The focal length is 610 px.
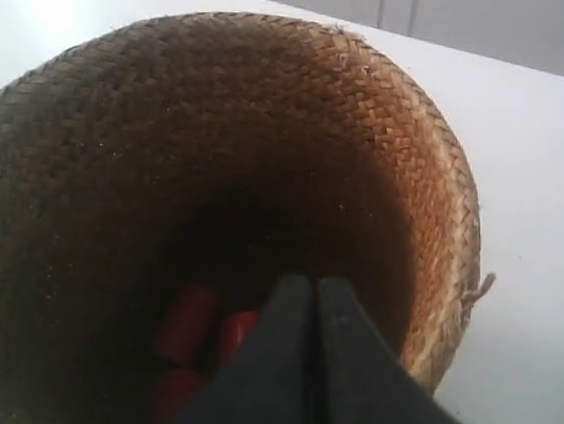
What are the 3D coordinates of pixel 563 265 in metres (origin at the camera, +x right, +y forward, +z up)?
(0.235, 0.504, -0.045)

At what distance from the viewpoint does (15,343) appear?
0.337 metres

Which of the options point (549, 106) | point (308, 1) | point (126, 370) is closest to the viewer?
point (126, 370)

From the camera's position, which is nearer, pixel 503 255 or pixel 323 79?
pixel 323 79

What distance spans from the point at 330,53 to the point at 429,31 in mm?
949

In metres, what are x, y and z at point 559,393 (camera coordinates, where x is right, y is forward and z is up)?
(0.203, 0.449, -0.132)

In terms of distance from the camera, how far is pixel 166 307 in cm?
49.4

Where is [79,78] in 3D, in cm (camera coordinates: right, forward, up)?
(-11.5, 34.9, 7.6)

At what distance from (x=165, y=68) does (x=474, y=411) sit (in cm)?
32.3

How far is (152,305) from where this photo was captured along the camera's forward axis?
0.485 m

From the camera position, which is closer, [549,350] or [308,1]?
[549,350]

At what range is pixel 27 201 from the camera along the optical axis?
0.351 m

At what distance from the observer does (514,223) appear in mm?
529

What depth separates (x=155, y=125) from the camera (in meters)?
0.395

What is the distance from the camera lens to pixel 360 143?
37.0 cm

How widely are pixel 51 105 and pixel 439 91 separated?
1.352ft

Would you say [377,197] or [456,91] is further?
[456,91]

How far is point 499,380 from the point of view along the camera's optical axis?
0.458 m

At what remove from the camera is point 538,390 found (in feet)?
1.483

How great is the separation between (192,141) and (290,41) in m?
0.107

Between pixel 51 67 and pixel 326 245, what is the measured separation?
0.254 metres

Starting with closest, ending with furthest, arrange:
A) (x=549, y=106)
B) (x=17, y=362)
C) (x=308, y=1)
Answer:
1. (x=17, y=362)
2. (x=549, y=106)
3. (x=308, y=1)

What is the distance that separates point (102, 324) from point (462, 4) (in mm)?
967
